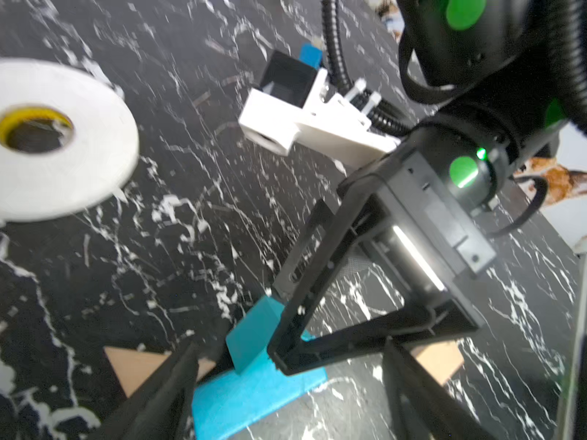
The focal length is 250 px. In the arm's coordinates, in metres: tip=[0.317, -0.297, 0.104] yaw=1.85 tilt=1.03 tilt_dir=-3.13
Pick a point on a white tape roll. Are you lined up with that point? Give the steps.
White tape roll: pixel (4, 184)
Where the gripper would land if lowered straight down: (241, 357)
Gap right in the image ≈ -0.155 m
Gap up in the image ≈ 0.086 m
Image right, in the arm's axes = (cos(yaw), sin(yaw)) = (cos(1.85), sin(1.85)) = (-0.276, 0.961)
Image up, in the arm's axes = (-sin(yaw), cos(yaw)) = (-0.961, -0.276)
Move = gap right × image right + gap up × image up = -0.155 × (-0.276, 0.961) + 0.086 × (-0.961, -0.276) = (-0.040, -0.173) m
Target = tip + move = (0.317, -0.297) + (-0.040, -0.173) = (0.277, -0.470) m
Distance to move = √((-0.040)² + (-0.173)²) = 0.178 m
Lined up (within 0.02 m)? 0.178 ≥ 0.02, so no
